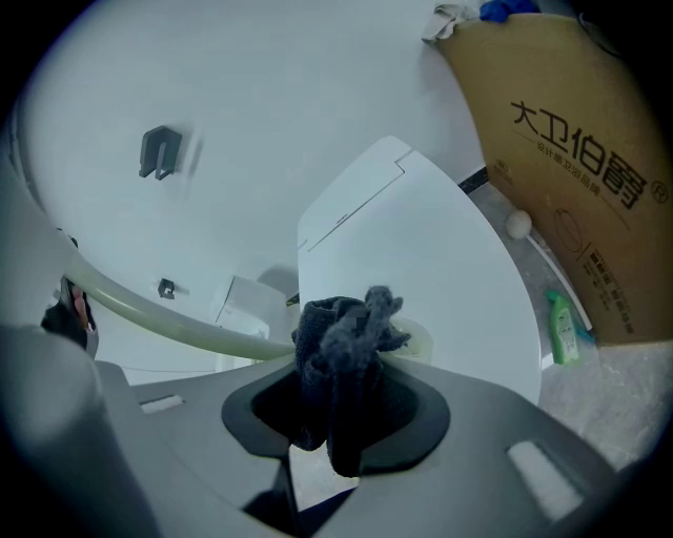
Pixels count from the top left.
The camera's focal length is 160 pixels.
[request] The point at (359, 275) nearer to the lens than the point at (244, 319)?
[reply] yes
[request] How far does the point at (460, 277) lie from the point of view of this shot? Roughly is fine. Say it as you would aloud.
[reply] sixteen centimetres
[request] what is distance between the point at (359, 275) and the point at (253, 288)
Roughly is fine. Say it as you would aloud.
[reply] sixty-seven centimetres
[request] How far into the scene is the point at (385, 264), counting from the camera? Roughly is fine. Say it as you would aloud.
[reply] twenty-four centimetres
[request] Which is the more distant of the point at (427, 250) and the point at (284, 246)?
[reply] the point at (284, 246)
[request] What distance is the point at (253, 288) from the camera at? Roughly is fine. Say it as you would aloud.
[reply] seventy-six centimetres
